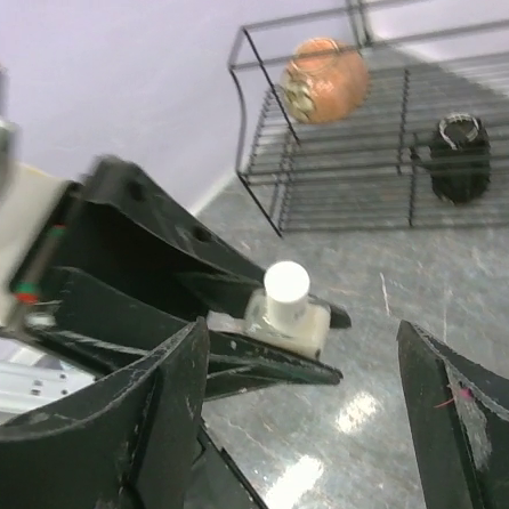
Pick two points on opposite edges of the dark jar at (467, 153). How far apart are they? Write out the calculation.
Actual size ≈ 9.9 cm
Opposite edges: (430, 178), (488, 140)
Size in pixels = √((488 − 430)² + (178 − 140)²) = 69 px
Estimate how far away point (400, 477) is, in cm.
53.6
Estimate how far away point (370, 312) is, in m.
0.64
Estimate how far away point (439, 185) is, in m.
0.66
